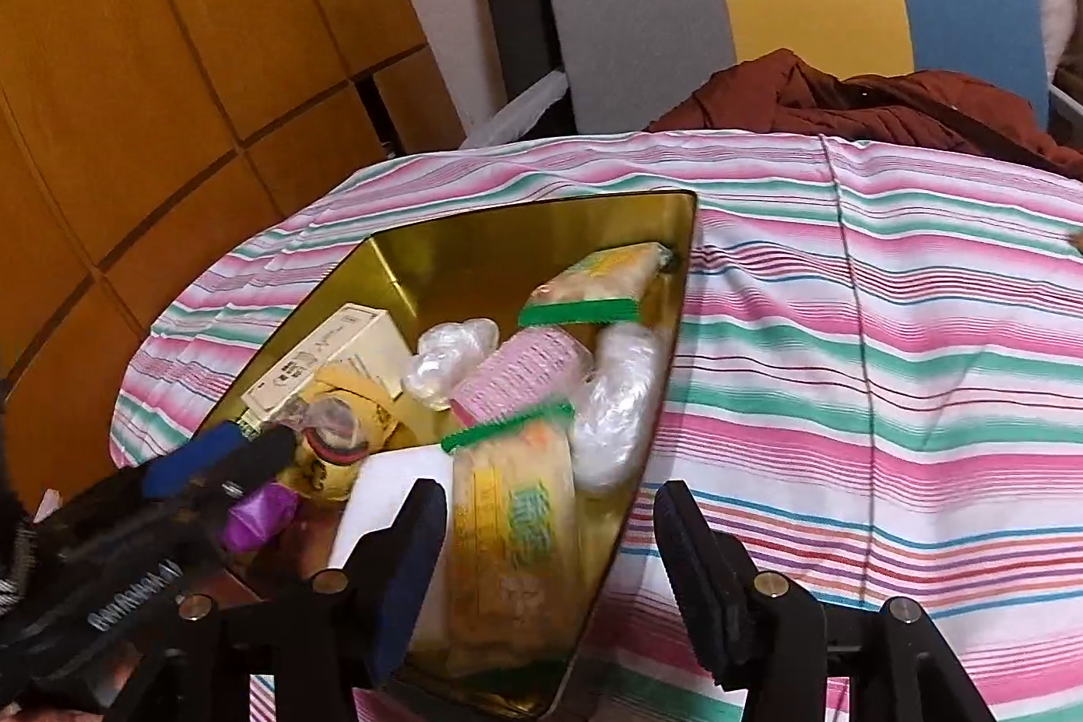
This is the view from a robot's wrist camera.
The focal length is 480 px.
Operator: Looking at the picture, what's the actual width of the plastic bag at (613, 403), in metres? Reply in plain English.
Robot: For the plastic bag at (613, 403), the width is 0.033 metres.
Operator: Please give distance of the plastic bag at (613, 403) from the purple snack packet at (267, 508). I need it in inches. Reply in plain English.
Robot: The plastic bag at (613, 403) and the purple snack packet at (267, 508) sit about 7.4 inches from each other.
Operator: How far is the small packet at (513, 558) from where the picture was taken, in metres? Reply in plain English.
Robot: The distance between the lens and the small packet at (513, 558) is 0.155 metres.
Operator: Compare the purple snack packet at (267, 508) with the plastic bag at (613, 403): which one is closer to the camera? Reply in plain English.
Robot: Of the purple snack packet at (267, 508) and the plastic bag at (613, 403), the shallower in depth is the plastic bag.
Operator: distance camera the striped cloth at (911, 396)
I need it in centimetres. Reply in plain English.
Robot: The striped cloth at (911, 396) is at a depth of 17.9 centimetres.
